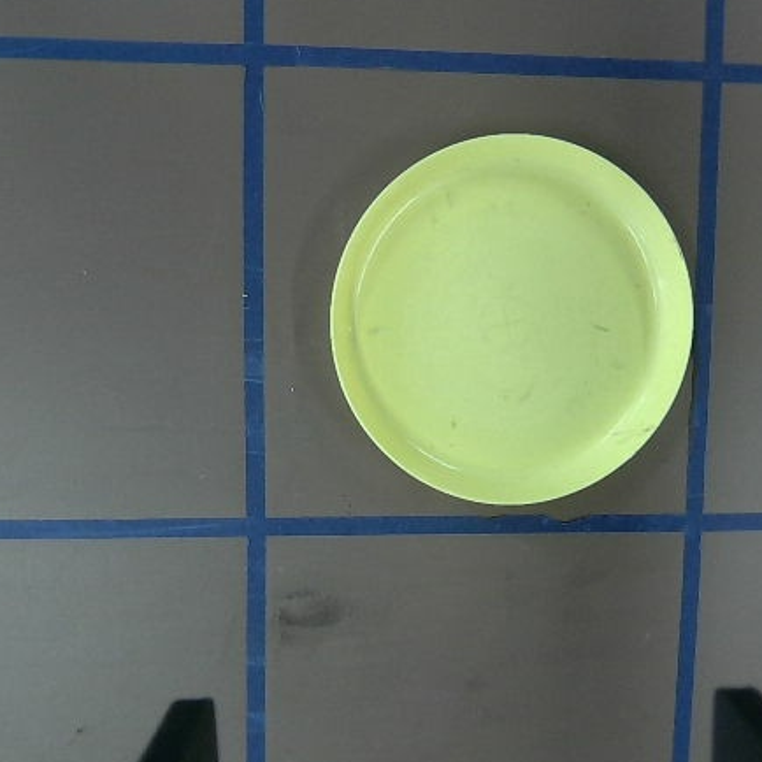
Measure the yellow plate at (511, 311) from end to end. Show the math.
Real span ≈ 18.7 cm
Endpoints: (510, 136), (510, 503)
Apparent span = 503 − 136 = 367 px
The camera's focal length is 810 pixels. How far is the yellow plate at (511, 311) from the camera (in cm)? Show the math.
Depth = focal length × real span / apparent span = 810 × 18.7 / 367 = 41.3 cm
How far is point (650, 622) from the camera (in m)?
0.454
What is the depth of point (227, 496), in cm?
42.6
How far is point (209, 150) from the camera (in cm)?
40.7
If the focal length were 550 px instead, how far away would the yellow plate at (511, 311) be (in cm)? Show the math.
Depth = focal length × real span / apparent span = 550 × 18.7 / 367 = 28.0 cm
